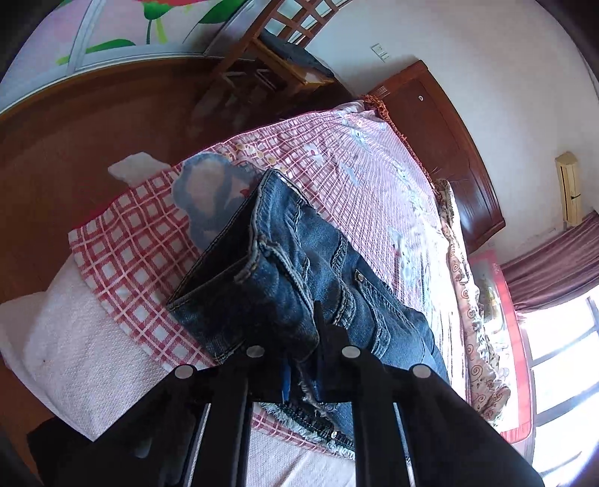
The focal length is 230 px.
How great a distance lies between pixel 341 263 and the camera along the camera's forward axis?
0.198 metres

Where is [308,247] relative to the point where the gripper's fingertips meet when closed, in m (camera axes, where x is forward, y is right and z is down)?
(0.049, 0.008, -0.038)

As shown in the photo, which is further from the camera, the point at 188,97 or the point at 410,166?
the point at 410,166

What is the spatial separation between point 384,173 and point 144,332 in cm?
72.6

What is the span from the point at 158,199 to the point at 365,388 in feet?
0.519

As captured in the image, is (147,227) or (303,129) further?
(303,129)

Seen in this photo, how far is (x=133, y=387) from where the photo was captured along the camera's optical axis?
0.284 feet

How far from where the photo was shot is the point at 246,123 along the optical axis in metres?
1.078

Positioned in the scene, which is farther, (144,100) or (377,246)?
(144,100)

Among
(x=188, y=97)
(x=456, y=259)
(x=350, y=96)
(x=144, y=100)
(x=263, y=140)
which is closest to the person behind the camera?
(x=263, y=140)

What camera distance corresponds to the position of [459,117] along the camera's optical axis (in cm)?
130.7

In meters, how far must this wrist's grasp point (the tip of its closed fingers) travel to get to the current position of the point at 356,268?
0.098

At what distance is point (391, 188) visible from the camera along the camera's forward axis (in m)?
0.625

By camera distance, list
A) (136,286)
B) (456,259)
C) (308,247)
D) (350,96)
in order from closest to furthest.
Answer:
(136,286)
(308,247)
(456,259)
(350,96)

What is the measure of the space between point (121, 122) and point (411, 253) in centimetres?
106.8

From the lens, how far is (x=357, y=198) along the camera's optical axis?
0.370 metres

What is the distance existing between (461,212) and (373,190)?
191.2cm

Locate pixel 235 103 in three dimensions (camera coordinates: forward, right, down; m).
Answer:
(1.094, -0.364, -0.852)

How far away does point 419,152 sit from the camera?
62.28 inches

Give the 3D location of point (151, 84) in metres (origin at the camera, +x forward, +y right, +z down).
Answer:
(0.710, -0.706, -0.798)

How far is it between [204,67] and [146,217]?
1.459 m

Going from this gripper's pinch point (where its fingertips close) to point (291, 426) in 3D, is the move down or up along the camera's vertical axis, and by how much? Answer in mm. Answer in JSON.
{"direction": "down", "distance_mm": 91}

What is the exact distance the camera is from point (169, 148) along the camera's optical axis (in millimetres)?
720

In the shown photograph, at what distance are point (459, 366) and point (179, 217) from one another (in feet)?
2.887

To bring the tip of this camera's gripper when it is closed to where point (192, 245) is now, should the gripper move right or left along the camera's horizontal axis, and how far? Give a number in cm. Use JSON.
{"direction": "left", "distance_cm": 7.2}

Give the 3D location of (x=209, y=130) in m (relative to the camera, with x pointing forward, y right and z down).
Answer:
(0.897, -0.410, -0.555)

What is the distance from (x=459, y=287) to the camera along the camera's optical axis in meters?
0.935
